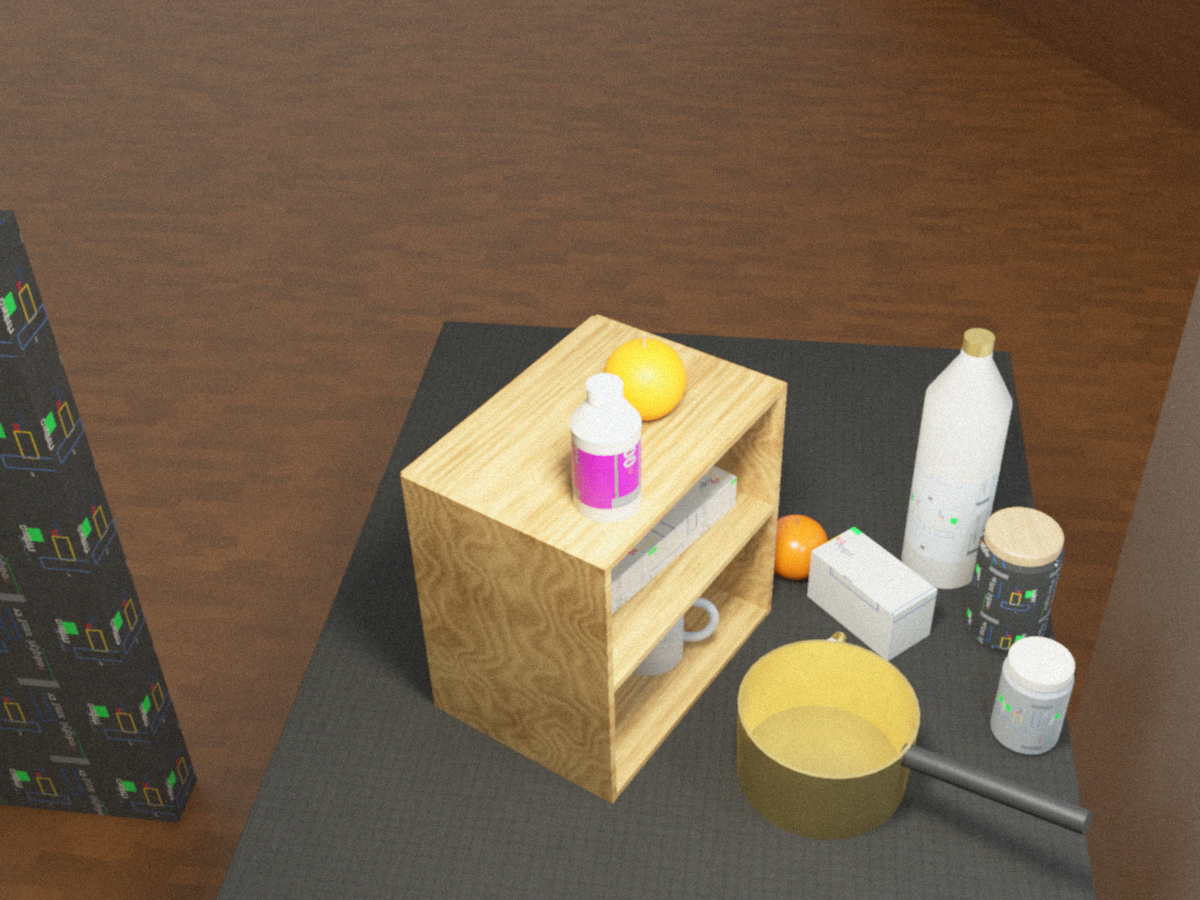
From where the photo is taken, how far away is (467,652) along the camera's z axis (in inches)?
53.92

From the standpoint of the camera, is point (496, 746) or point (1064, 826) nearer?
point (1064, 826)

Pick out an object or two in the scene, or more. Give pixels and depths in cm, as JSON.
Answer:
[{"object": "jar", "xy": [1014, 577], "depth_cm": 143.2}, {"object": "bottle", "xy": [606, 452], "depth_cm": 116.6}]

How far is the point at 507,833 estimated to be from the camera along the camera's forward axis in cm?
134.1

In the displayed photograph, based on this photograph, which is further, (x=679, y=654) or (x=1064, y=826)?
(x=679, y=654)

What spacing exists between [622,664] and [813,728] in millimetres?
252

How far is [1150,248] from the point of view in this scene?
3.935m

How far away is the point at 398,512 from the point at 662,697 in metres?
0.435

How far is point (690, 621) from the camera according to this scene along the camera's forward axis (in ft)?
5.056

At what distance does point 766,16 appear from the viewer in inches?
208.47

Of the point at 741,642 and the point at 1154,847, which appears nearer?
the point at 741,642

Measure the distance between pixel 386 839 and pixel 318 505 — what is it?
189.5 cm

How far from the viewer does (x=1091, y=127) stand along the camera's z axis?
177.89 inches

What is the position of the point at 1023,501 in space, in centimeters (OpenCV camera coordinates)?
(50.9, 6.2, 169.3)

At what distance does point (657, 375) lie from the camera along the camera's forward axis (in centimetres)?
127.9

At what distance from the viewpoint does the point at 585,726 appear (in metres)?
1.317

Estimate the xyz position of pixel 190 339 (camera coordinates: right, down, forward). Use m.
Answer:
(-1.075, -0.290, 3.702)

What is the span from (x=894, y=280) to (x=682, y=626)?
2.555 metres
